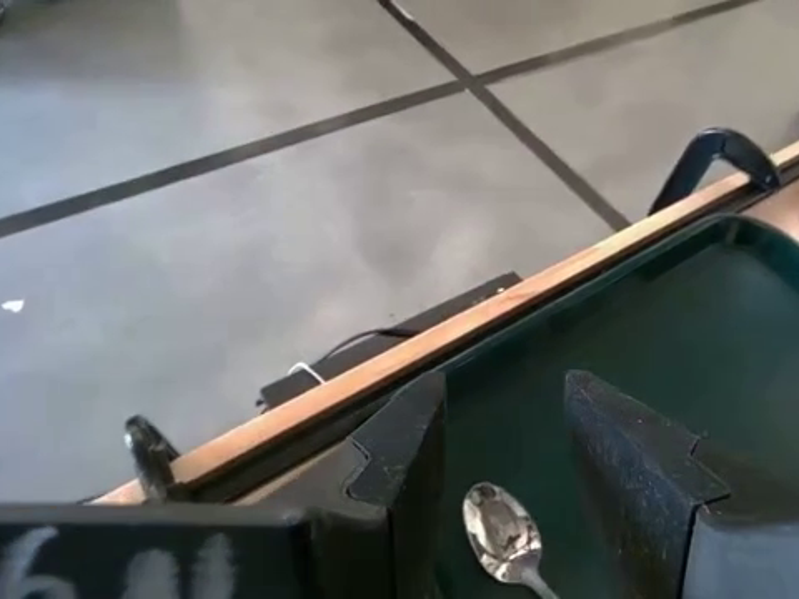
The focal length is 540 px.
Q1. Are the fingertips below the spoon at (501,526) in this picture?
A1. no

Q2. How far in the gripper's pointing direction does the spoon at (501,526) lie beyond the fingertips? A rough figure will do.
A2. 7 inches

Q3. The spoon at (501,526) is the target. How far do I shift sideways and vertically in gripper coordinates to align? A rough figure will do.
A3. right by 1 inch; down by 7 inches

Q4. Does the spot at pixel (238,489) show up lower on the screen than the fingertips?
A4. yes

